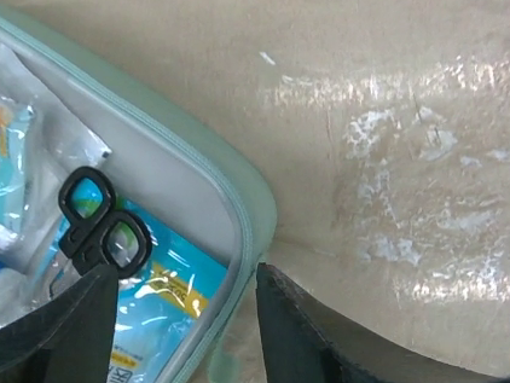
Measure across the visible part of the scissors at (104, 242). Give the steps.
Actual span ≈ 5.9 cm
Opposite edges: (60, 188), (132, 276)
Span in pixels = √((132 - 60)² + (276 - 188)²) = 114 px
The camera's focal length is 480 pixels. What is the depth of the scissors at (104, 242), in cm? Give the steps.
Distance from the camera = focal length × actual span / span in pixels = 480 × 5.9 / 114 = 24.8 cm
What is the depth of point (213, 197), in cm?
24.9
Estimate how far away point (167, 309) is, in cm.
24.1
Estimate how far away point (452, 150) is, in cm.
21.4
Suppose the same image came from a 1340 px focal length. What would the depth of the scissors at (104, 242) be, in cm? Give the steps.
Distance from the camera = focal length × actual span / span in pixels = 1340 × 5.9 / 114 = 69.4 cm
